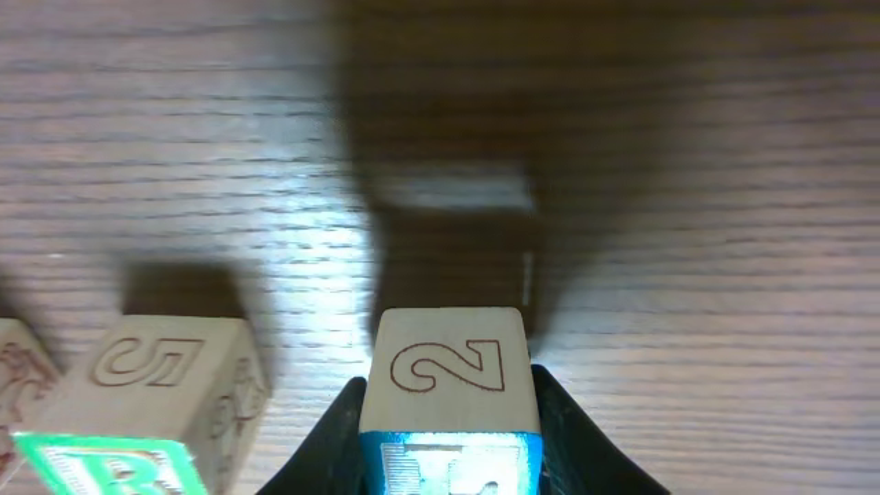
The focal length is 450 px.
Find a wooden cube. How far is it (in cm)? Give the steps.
Location: (450, 426)
Opposite edges: (365, 401), (535, 401)
Apparent span = 535 - 365 = 170 px
Actual span ≈ 2.9 cm
Depth = focal length × actual span / apparent span = 450 × 2.9 / 170 = 7.7 cm
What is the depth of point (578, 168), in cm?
7.7
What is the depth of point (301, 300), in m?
0.096
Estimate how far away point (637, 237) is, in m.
0.084
